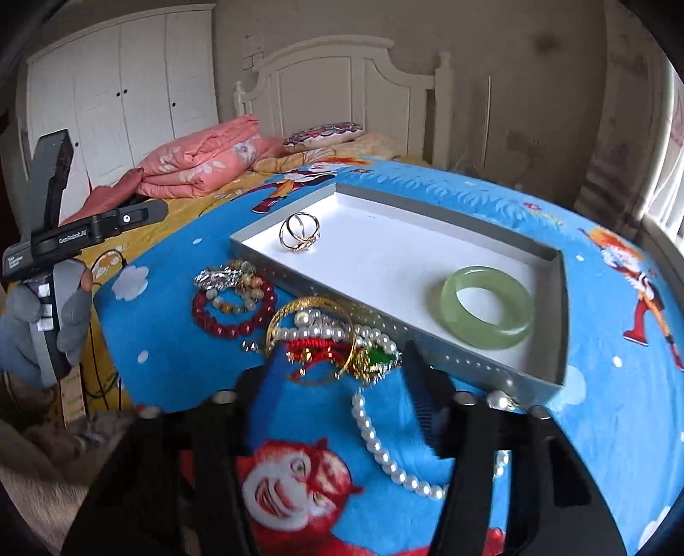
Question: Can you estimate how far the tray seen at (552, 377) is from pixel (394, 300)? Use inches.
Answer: 5.2 inches

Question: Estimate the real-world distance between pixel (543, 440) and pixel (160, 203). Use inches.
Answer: 10.3 inches

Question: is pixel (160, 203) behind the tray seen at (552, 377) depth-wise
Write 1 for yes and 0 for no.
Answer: 1

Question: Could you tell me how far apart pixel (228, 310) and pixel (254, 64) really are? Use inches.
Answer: 79.0 inches

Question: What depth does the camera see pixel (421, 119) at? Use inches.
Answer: 39.7 inches

